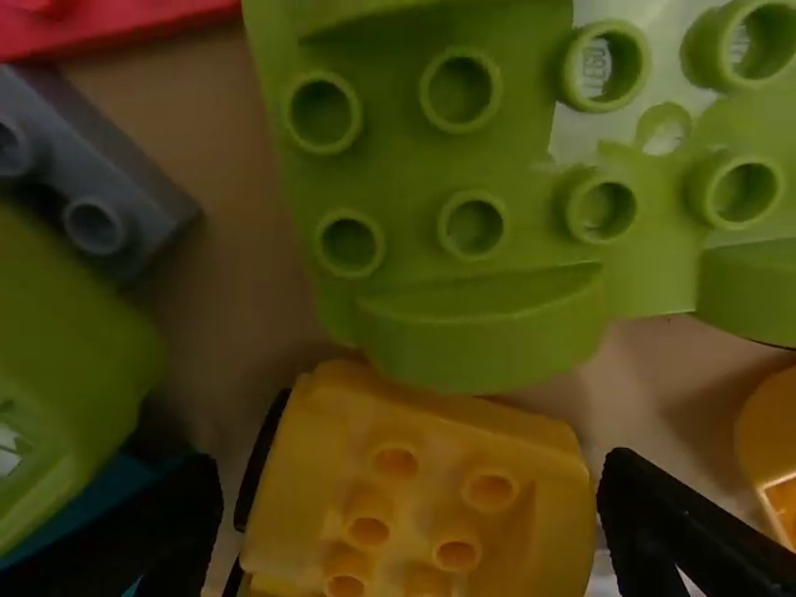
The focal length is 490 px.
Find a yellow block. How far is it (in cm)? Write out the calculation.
Position in the image: (541, 510)
Edge pixels: (260, 478), (591, 478)
Apparent size = 591 - 260 = 331 px
True size ≈ 5.7 cm
Depth = focal length · true size / apparent size = 490 · 5.7 / 331 = 8.4 cm
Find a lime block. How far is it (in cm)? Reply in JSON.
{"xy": [75, 361], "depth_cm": 6.4}
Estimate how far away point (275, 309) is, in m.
0.094
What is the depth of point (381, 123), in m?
0.061
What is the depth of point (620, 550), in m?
0.086
